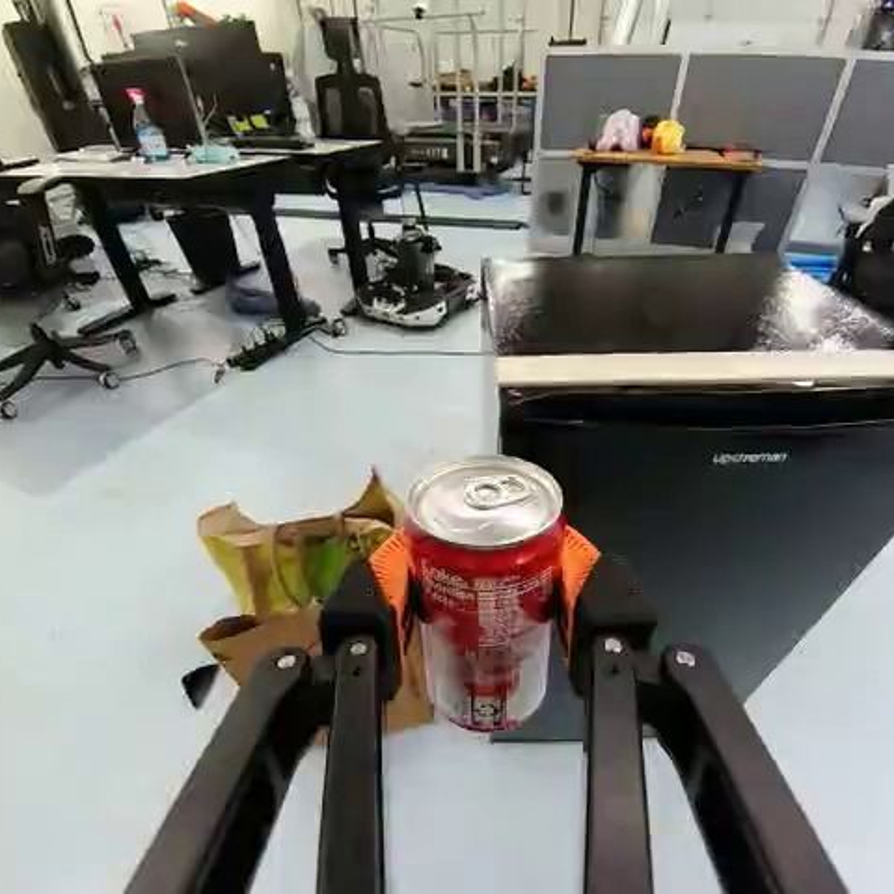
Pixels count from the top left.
**Question:** If the white strip is nudged a bit to the right in the camera view, does the horizontal gap between it and the silver lid shrink?
**Answer:** no

**Question:** If this photo were mirrored horizontally, which would appear on the right, the silver lid or the white strip?
**Answer:** the silver lid

**Question:** Which fits the blank to make this false, farther from or closer to: 'the silver lid is ___ the camera than the white strip'?
**Answer:** farther from

